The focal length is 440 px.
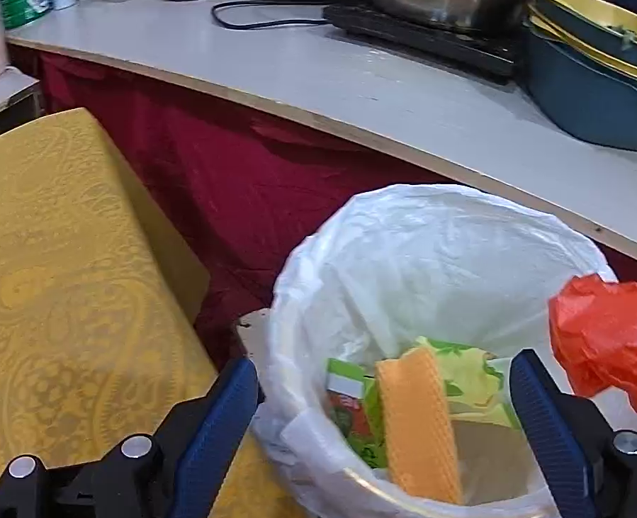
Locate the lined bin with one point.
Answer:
(309, 277)

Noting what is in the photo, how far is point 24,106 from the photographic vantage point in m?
0.627

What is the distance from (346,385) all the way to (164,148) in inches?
22.78

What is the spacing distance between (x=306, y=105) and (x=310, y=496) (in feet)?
1.120

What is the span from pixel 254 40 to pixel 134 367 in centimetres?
47.2

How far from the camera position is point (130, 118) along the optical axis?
692 mm

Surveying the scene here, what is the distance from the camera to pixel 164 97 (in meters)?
0.641

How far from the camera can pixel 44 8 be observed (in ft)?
2.425

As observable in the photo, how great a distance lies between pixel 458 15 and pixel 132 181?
1.598ft

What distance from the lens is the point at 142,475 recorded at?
0.071 meters

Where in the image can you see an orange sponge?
(422, 429)

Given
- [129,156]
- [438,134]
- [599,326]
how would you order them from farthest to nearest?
1. [129,156]
2. [438,134]
3. [599,326]

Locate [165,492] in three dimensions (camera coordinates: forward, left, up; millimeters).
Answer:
(70, 30, -44)

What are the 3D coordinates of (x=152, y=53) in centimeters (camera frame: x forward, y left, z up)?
(52.0, 23.6, 27.4)

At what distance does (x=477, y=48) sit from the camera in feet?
1.514

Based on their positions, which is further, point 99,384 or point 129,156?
point 129,156

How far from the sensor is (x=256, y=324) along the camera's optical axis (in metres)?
0.551

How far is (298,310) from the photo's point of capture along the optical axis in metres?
0.262

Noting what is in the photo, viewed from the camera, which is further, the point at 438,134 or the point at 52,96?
the point at 52,96
